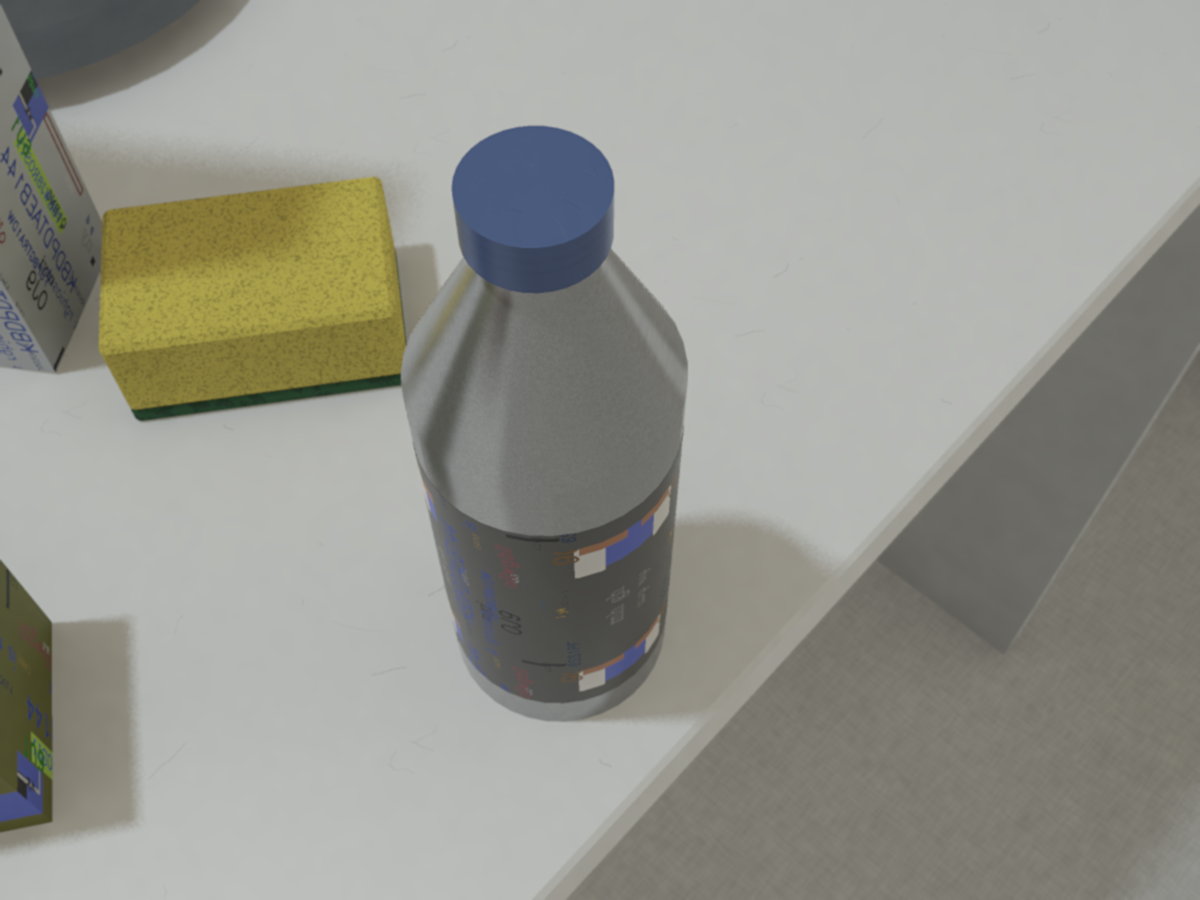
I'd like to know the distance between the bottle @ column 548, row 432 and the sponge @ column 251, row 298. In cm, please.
The actual distance between the bottle @ column 548, row 432 and the sponge @ column 251, row 298 is close to 18.7 centimeters.

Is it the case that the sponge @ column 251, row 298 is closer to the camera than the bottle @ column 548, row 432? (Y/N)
N.

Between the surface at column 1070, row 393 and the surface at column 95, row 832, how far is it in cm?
Going straight from the surface at column 95, row 832 to the surface at column 1070, row 393 covers 71.7 centimeters.

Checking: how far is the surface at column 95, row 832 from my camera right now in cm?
The camera is separated from the surface at column 95, row 832 by 38.4 centimeters.

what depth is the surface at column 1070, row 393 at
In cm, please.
From where the picture was taken, the surface at column 1070, row 393 is about 91.9 centimeters away.

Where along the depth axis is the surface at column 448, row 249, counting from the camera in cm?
The surface at column 448, row 249 is at a depth of 49.4 centimeters.

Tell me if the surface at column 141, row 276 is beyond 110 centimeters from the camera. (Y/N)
N.

